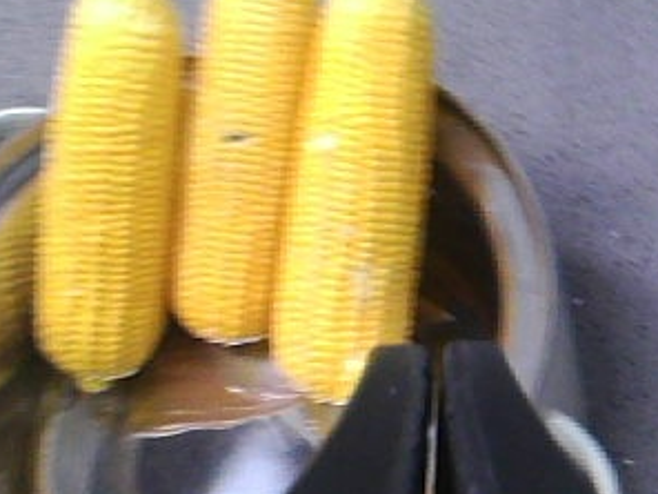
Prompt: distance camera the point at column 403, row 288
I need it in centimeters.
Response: Roughly 40.0 cm.

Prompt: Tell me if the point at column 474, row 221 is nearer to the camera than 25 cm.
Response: No.

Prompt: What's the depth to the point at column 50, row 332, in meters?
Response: Roughly 0.438 m.

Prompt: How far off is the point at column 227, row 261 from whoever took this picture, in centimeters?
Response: Roughly 42.1 cm.

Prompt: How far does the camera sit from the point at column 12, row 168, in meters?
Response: Roughly 0.433 m.

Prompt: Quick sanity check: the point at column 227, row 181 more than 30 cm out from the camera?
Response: Yes.

